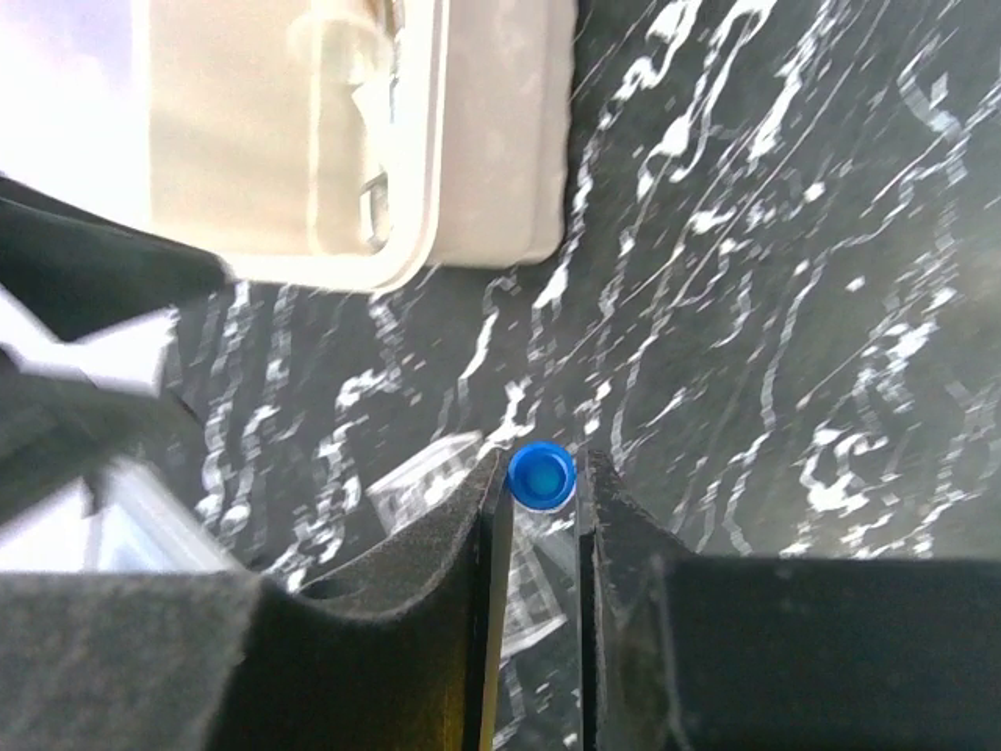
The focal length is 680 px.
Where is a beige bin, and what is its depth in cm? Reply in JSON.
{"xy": [358, 118], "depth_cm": 45.8}
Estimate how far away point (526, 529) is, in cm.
42.3
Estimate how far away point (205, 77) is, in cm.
38.2
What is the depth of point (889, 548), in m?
0.317
